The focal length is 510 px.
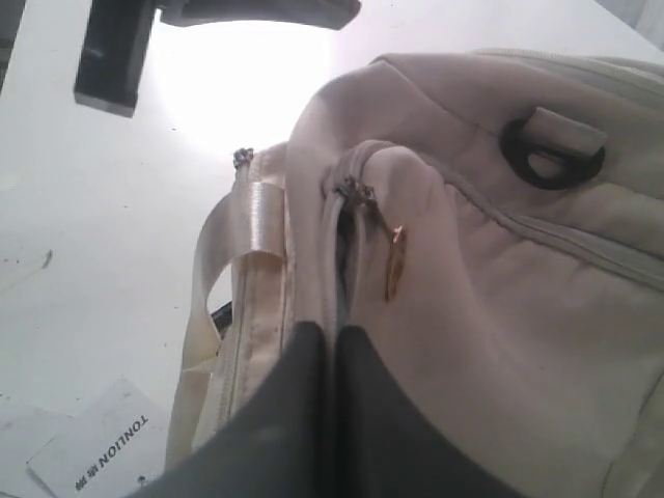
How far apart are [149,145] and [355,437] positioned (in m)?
0.438

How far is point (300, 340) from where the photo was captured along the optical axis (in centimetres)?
10.5

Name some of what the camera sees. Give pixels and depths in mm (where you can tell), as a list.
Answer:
- zipper slider [353, 191]
- white printed card [94, 449]: 292 mm

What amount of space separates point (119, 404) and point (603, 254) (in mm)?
285

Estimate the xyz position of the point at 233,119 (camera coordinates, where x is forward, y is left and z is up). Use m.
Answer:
(0.490, 0.093, 0.103)

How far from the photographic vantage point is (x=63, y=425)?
0.300 meters

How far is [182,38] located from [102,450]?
450mm

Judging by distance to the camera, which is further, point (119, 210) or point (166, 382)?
point (119, 210)

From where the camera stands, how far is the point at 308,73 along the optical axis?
54.1 cm

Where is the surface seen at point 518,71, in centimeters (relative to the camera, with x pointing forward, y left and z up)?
(22.8, -8.3, 6.9)

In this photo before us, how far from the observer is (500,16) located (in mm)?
632

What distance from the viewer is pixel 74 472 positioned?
0.283 meters

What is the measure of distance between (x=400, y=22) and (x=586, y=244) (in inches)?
17.27

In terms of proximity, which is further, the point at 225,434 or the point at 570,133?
the point at 570,133

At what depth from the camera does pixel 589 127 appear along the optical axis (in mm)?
239

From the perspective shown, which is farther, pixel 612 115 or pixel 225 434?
pixel 612 115

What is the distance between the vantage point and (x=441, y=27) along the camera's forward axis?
1.999ft

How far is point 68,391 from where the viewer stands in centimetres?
31.4
